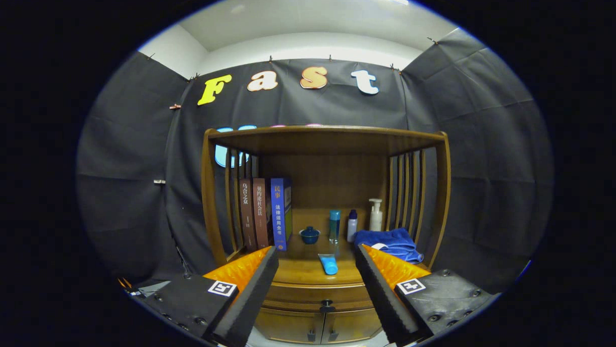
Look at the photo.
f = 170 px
Q1. Camera-to-white pump bottle @ (376, 215) range?
Options: 1.734 metres | 0.521 metres | 1.161 metres | 0.778 metres
A1. 0.521 metres

Q2. how much further is the small blue lidded cup @ (310, 235) than the tabletop @ (303, 271) from the cam
Options: 1.031 metres | 0.167 metres | 0.562 metres | 0.307 metres
A2. 0.167 metres

Q3. Estimate depth: the blue tube @ (329, 264).
Options: 0.348 metres | 1.528 metres | 3.202 metres | 0.729 metres
A3. 0.348 metres

Q4. Which is further into the scene, the tall teal bottle @ (334, 226) or the folded blue towel @ (391, 244)?
Options: the folded blue towel | the tall teal bottle
A4. the tall teal bottle

Q5. how far away is the point at (420, 272) from the camera in this shot
Options: 0.067 metres | 0.131 metres | 0.018 metres | 0.034 metres
A5. 0.067 metres

Q6. In this image, is the point at (316, 200) over 1 metre away from the camera?
Options: Yes | No
A6. No

Q7. From where the camera stands, is the drawer @ (313, 296) or the point at (412, 228) closer?
Options: the drawer @ (313, 296) | the point at (412, 228)
A7. the drawer @ (313, 296)

